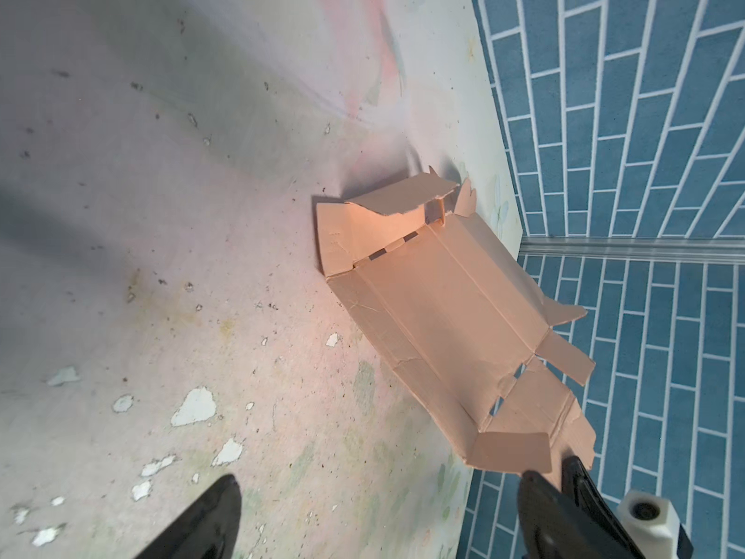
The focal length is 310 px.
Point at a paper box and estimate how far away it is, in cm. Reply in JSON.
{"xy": [455, 317], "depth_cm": 26.3}
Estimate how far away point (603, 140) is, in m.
0.491
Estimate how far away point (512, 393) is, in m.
0.254
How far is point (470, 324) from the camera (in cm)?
26.5
